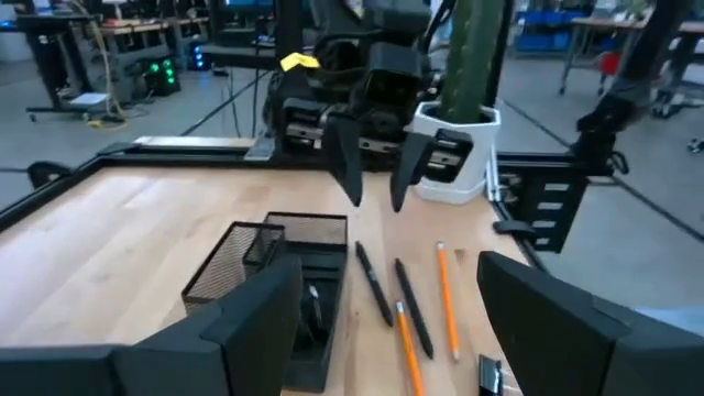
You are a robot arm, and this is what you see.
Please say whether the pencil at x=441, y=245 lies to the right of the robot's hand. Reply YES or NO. YES
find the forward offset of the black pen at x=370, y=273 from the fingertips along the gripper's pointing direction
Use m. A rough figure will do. 0.27 m
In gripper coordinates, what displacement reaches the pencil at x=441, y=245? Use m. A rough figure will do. right: 0.10 m, down: 0.16 m, forward: 0.33 m
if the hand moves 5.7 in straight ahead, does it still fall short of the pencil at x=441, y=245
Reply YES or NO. YES
